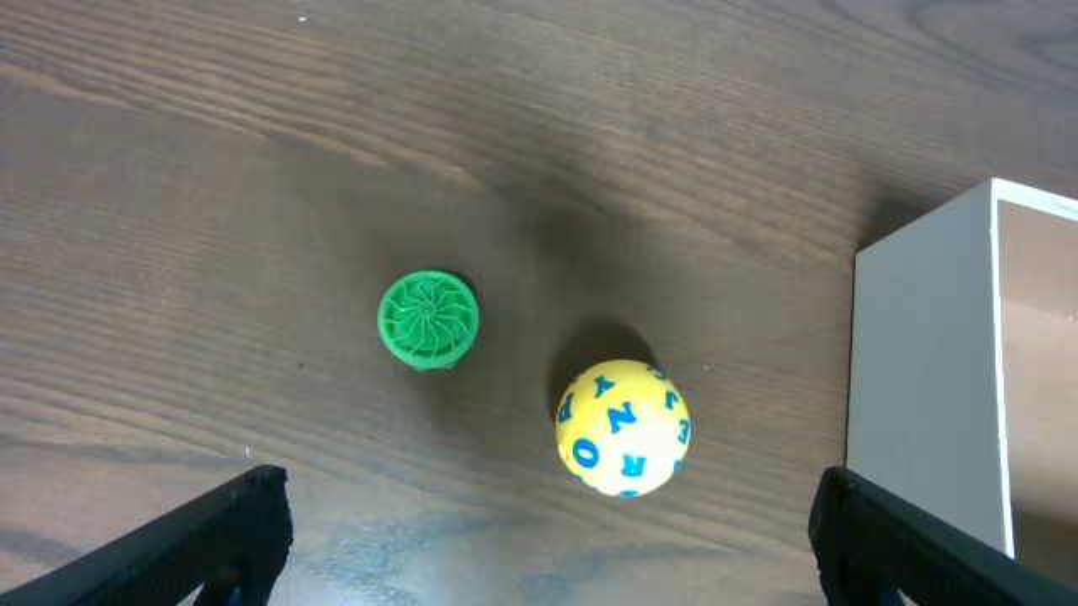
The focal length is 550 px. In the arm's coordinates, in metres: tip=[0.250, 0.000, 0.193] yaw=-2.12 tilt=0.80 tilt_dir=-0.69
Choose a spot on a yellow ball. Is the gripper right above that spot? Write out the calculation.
Yellow ball: at (622, 426)
Spot straight below the gripper: (482, 491)
Error right in the picture: about 0.057 m
Error up in the picture: about 0.029 m
Picture right, in the arm's axes = (cos(yaw), sin(yaw)) = (cos(-2.12), sin(-2.12)) = (-0.522, -0.853)
Picture up, in the arm's axes = (-sin(yaw), cos(yaw)) = (0.853, -0.522)
Move = error right * picture right + error up * picture up = 0.057 * (-0.522, -0.853) + 0.029 * (0.853, -0.522) = (-0.005, -0.064) m
New position = tip + move = (0.250, 0.000) + (-0.005, -0.064) = (0.245, -0.064) m
Length of the move = sqrt((-0.005)^2 + (-0.064)^2) = 0.064 m
Lined up (within 0.02 m)? 0.064 >= 0.02, so no
